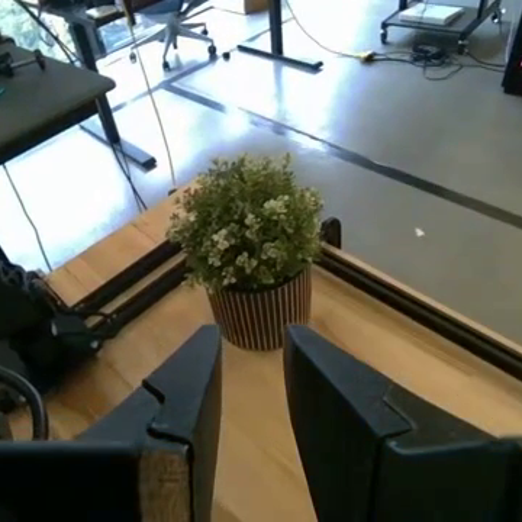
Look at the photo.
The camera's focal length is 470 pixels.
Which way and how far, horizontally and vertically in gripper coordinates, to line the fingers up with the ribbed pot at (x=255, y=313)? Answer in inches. To center the ribbed pot at (x=255, y=313) on the tool axis, the gripper moves 1.6 inches to the right and 7.4 inches down.
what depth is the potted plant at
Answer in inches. The potted plant has a depth from the camera of 18.5 inches.
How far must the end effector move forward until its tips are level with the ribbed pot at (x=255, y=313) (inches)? Moving straight along its axis, the tool tip reaches the level of the ribbed pot after 15.4 inches.
